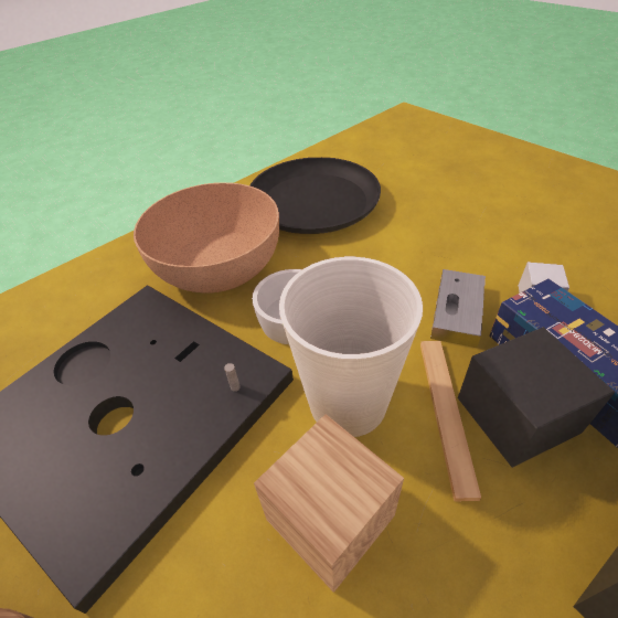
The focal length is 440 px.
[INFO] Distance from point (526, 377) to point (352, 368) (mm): 126 mm
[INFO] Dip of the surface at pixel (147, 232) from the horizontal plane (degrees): 81°
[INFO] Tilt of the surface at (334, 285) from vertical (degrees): 7°
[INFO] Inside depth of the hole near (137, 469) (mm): 7 mm
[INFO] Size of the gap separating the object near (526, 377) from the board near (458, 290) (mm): 34 mm
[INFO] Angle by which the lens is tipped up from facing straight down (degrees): 44°
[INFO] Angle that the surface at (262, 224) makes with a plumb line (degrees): 30°
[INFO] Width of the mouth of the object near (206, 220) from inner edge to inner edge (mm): 134 mm
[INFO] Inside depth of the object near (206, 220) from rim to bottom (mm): 49 mm
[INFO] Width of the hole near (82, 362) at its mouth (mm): 45 mm
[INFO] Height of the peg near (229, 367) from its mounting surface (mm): 26 mm
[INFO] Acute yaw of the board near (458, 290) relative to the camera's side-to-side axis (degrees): 72°
